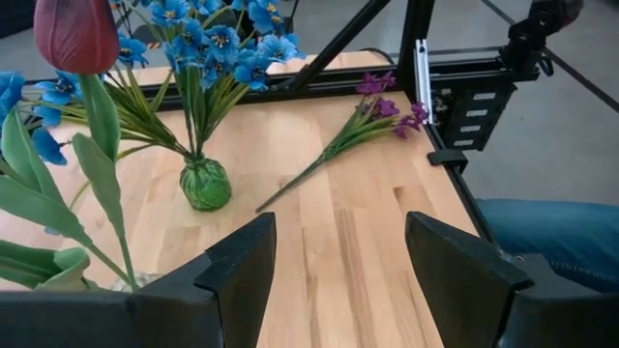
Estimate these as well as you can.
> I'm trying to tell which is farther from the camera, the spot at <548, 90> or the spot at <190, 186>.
That would be the spot at <548, 90>.
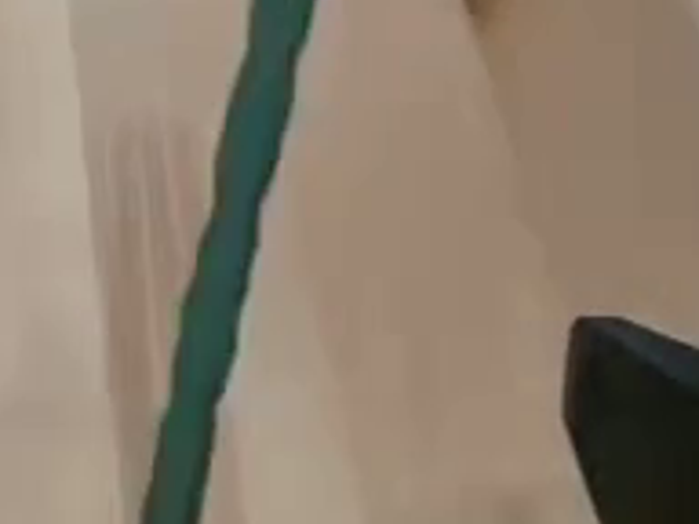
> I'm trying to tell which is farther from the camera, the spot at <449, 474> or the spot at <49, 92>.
That would be the spot at <49, 92>.
